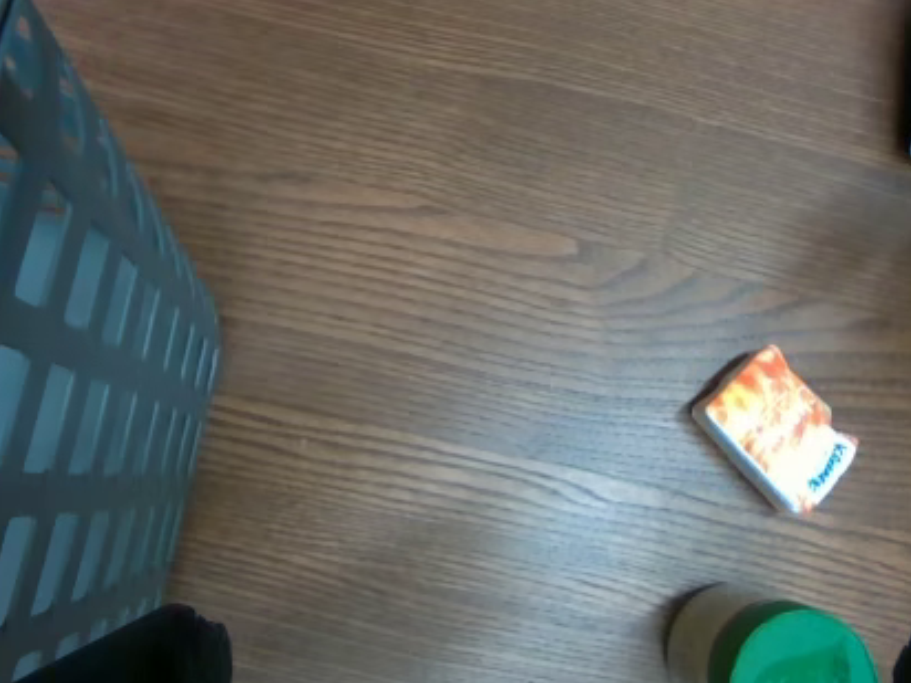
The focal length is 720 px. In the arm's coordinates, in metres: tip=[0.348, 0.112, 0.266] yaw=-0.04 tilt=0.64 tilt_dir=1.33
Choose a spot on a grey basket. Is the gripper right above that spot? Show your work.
Grey basket: pixel (32, 348)
Spot straight below the gripper: (469, 549)
Gap right in the picture ≈ -0.106 m
Gap up in the picture ≈ 0.052 m
Picture right, in the arm's axes = (cos(yaw), sin(yaw)) = (cos(-0.04), sin(-0.04)) = (0.999, -0.040)
Picture up, in the arm's axes = (-sin(yaw), cos(yaw)) = (0.040, 0.999)
Move = gap right · picture right + gap up · picture up = -0.106 · (0.999, -0.040) + 0.052 · (0.040, 0.999) = (-0.104, 0.056) m
Goal = tip + move = (0.348, 0.112) + (-0.104, 0.056) = (0.244, 0.168) m
Distance to move = √((-0.104)² + 0.056²) = 0.118 m
Lined up (within 0.02 m)? 0.118 ≥ 0.02, so no
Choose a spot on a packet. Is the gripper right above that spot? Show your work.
Packet: pixel (763, 416)
Spot straight below the gripper: (469, 549)
Gap right in the picture ≈ 0.144 m
Gap up in the picture ≈ 0.068 m
Picture right, in the arm's axes = (cos(yaw), sin(yaw)) = (cos(-0.04), sin(-0.04)) = (0.999, -0.040)
Picture up, in the arm's axes = (-sin(yaw), cos(yaw)) = (0.040, 0.999)
Move = gap right · picture right + gap up · picture up = 0.144 · (0.999, -0.040) + 0.068 · (0.040, 0.999) = (0.147, 0.062) m
Goal = tip + move = (0.348, 0.112) + (0.147, 0.062) = (0.495, 0.174) m
Distance to move = √(0.147² + 0.062²) = 0.160 m
Lined up (within 0.02 m)? 0.160 ≥ 0.02, so no
